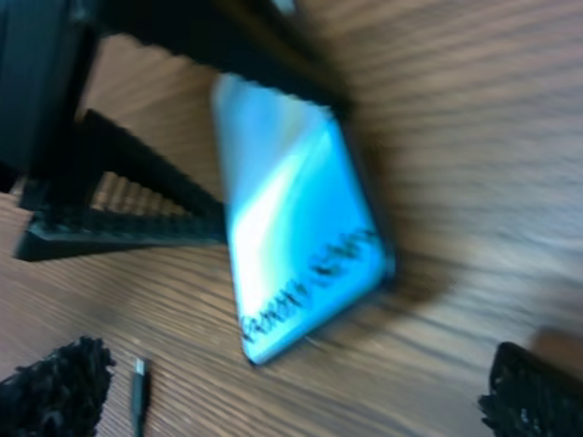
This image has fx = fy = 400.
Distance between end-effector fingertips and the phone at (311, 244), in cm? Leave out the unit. 3.6
